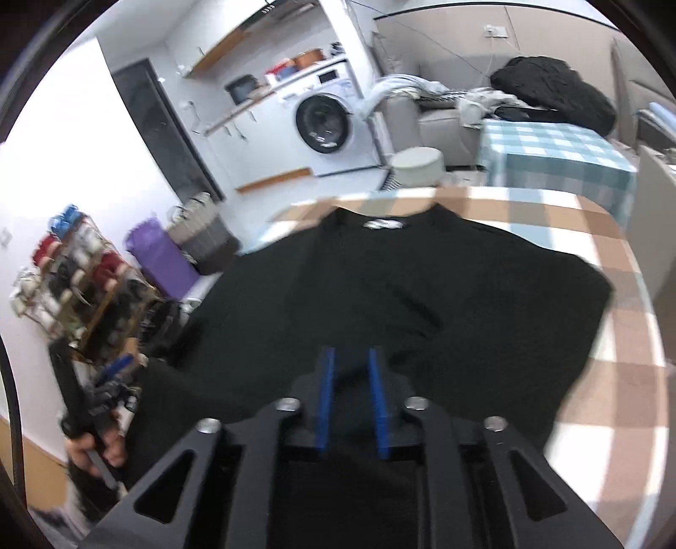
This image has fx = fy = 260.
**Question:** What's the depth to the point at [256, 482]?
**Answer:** Roughly 0.04 m

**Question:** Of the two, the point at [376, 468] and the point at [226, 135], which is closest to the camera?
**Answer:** The point at [376, 468]

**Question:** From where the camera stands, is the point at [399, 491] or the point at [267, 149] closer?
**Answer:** The point at [399, 491]

